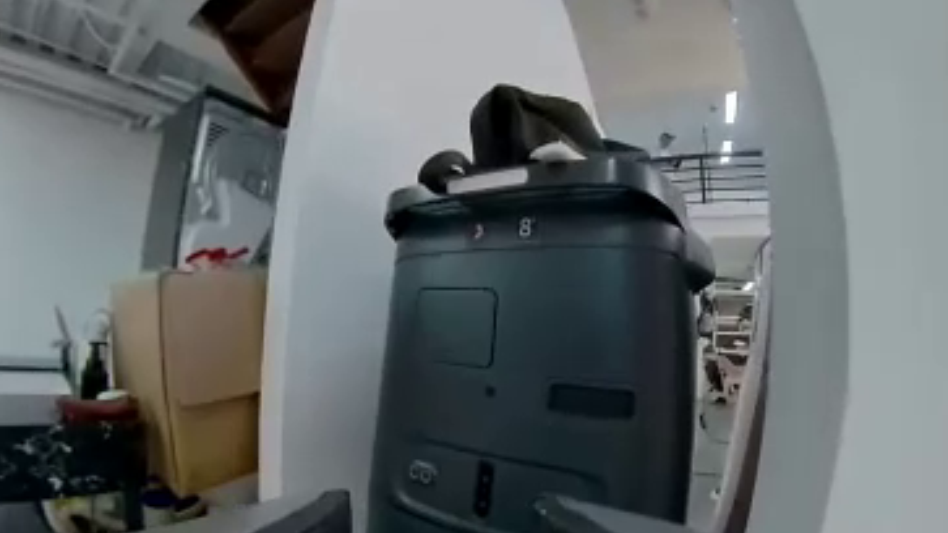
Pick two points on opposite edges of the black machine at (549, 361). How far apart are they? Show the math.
Real size ≈ 51.1 cm
Opposite edges: (383, 350), (696, 371)
Size in pixels = √((696 - 383)² + (371 - 350)²) = 314 px
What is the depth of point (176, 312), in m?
0.668
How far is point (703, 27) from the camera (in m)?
4.257
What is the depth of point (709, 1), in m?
3.955
